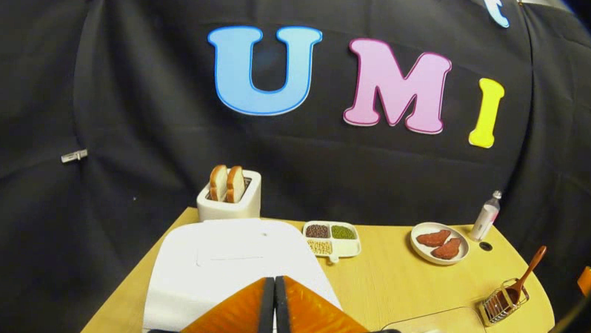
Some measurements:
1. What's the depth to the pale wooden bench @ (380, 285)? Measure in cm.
46.6
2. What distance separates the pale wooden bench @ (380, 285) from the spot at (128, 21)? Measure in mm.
1140
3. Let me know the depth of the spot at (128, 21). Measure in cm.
48.9
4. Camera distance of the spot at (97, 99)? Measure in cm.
55.9
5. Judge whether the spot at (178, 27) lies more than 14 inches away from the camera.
Yes
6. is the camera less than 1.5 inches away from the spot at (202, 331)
No
